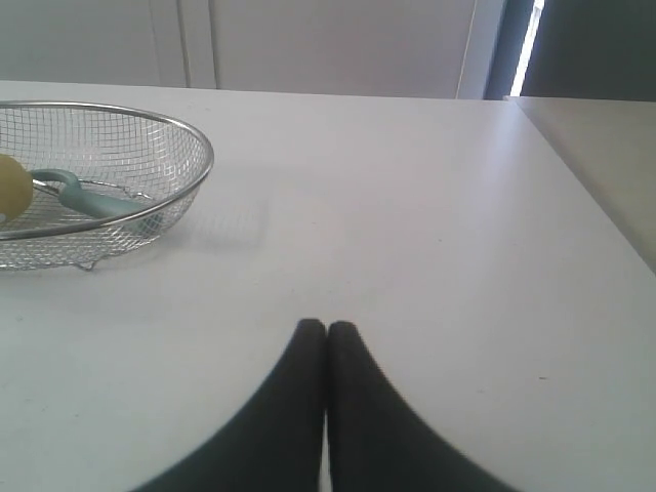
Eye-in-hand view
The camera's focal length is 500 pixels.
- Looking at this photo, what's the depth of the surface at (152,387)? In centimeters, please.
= 30.1
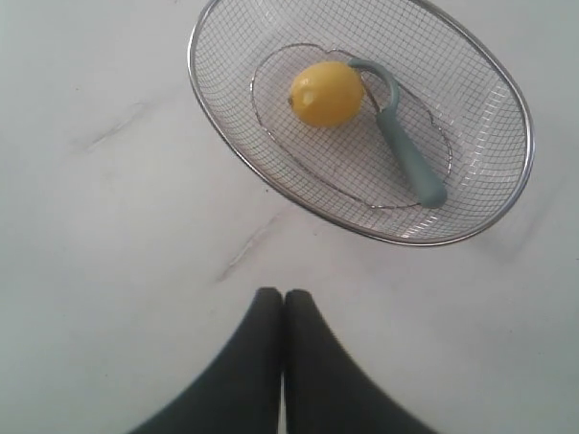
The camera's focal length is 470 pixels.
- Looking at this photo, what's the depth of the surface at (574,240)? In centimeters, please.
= 41.5
